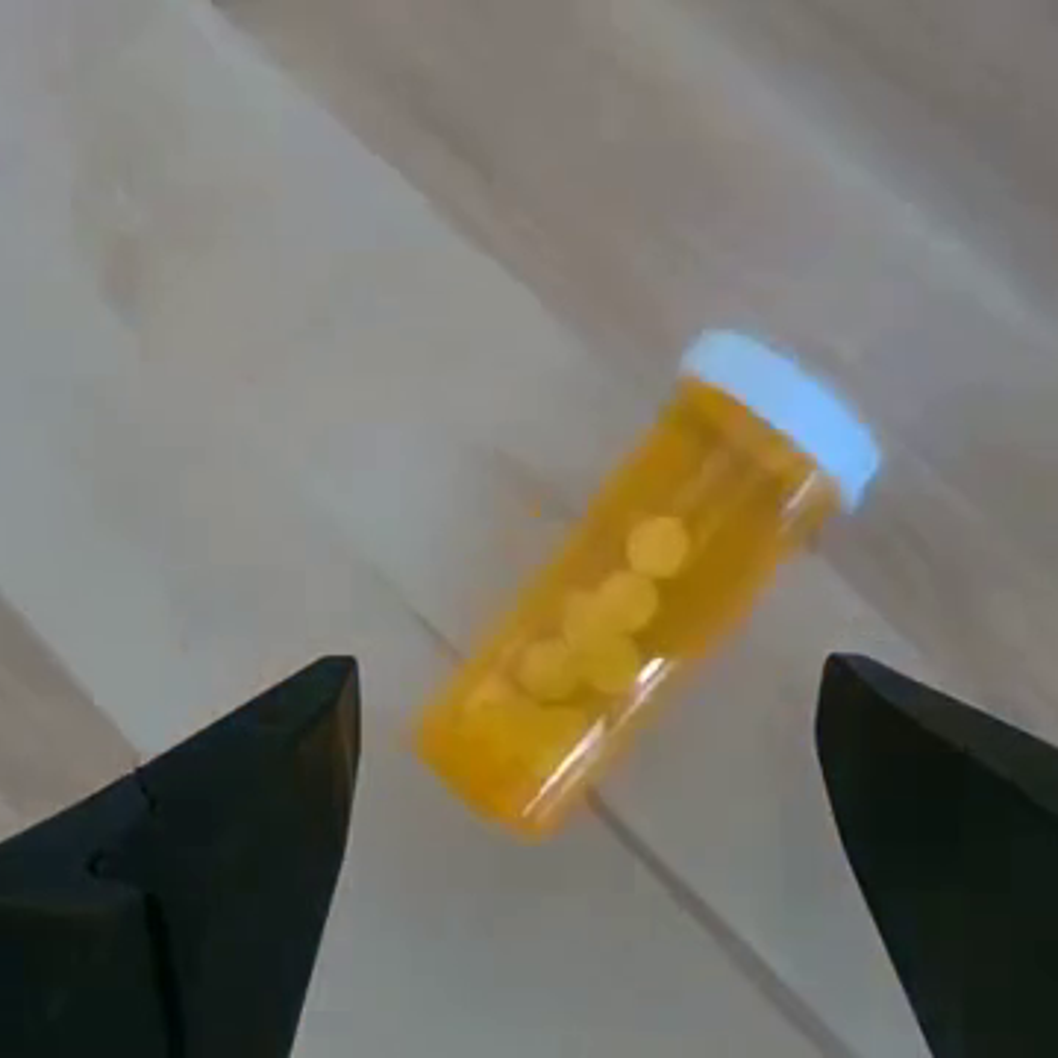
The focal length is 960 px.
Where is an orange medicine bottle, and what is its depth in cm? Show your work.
Pixel: (750, 465)
Endpoints: (487, 814), (810, 377)
Span in the image = √((810 - 487)² + (814 - 377)²) = 543 px
Real span ≈ 6.4 cm
Depth = focal length × real span / span in the image = 960 × 6.4 / 543 = 11.3 cm
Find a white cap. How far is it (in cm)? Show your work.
Pixel: (733, 362)
Endpoints: (703, 335), (872, 477)
Span in the image = √((872 - 703)² + (477 - 335)²) = 221 px
Real span ≈ 2.7 cm
Depth = focal length × real span / span in the image = 960 × 2.7 / 221 = 11.7 cm
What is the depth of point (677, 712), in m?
0.130
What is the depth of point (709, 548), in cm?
11.7
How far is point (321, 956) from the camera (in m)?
0.135
